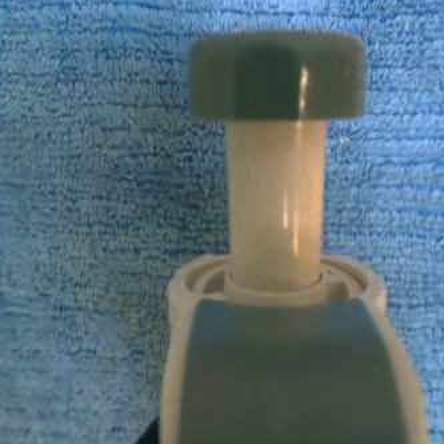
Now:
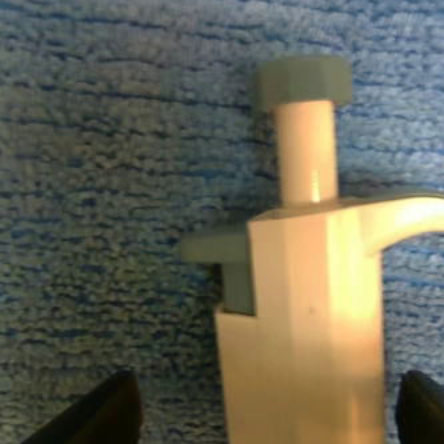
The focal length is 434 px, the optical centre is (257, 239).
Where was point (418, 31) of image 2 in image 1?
[414, 26]
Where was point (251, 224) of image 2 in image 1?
moved
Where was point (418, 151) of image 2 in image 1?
[419, 113]
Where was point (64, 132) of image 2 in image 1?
[171, 112]
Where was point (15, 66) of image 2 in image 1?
[139, 70]
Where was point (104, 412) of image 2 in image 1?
on the gripper
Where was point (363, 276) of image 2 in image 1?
moved
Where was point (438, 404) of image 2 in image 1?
on the gripper
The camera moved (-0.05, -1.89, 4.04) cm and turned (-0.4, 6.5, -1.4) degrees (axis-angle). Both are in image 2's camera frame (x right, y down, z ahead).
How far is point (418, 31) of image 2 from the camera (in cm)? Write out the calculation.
In image 1: (414, 26)
Lens distortion: small
Without the rotation = (414, 26) rotated by (0.4, -6.5, 1.4) degrees = (366, 33)
Shift in x = 366 − 418 = -52 px
Pixels from centre = 366 − 257 = 109 px
Depth = (focal length × move right − pixels from centre × move ahead) ÷ shift = (434 × (-0.05) − 109 × 4.04) ÷ (-52) = (-21.7 − 440.36) ÷ (-52) = -462.06 ÷ (-52) = 8.9 cm
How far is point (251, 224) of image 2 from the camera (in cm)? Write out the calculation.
In image 1: it moved, so can't triangulate
Depth by eye ≈ 7.8 cm
